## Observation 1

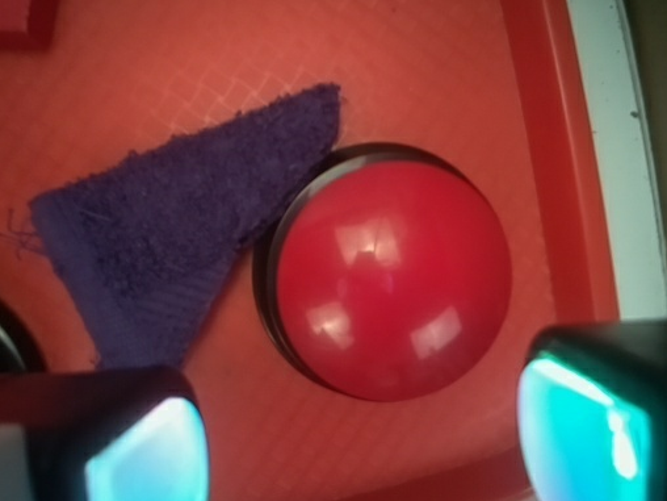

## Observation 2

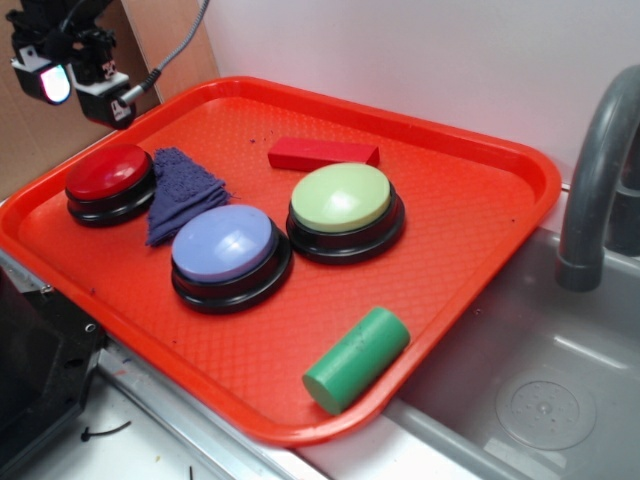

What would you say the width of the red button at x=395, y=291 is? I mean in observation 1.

About 75 millimeters.

